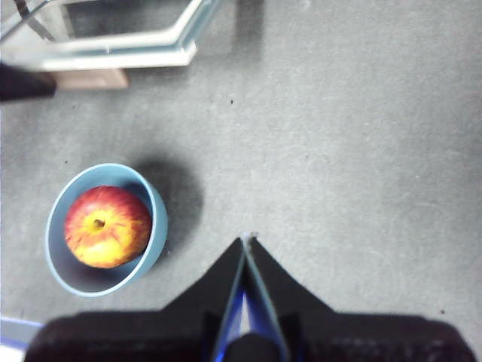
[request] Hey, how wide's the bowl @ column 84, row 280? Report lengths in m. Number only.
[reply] 0.123
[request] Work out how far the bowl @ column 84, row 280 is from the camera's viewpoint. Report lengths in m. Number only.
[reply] 0.320
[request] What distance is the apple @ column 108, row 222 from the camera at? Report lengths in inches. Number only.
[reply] 12.0
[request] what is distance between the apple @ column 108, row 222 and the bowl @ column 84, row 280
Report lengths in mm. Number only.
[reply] 65
